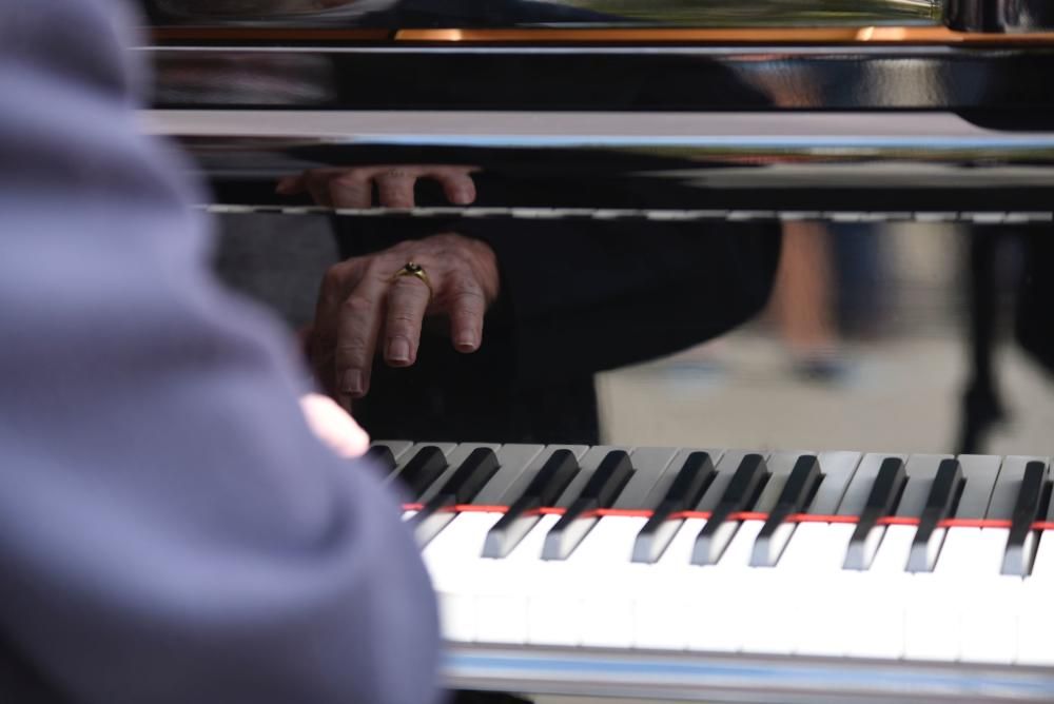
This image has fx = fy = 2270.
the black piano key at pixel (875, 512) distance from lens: 1.042 m.
